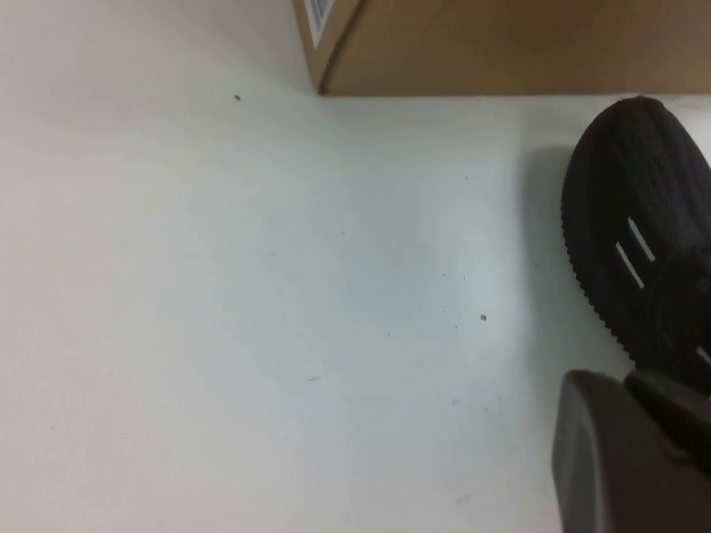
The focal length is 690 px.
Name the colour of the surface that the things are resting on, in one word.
white
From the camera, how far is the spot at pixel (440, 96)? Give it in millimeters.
approximately 378 millimeters
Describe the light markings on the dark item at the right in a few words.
short white stripes
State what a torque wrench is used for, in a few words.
tightening bolts to a set torque
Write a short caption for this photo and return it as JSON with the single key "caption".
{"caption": "A brown cardboard box and a dark, shoe-like item on a scuffed white surface"}
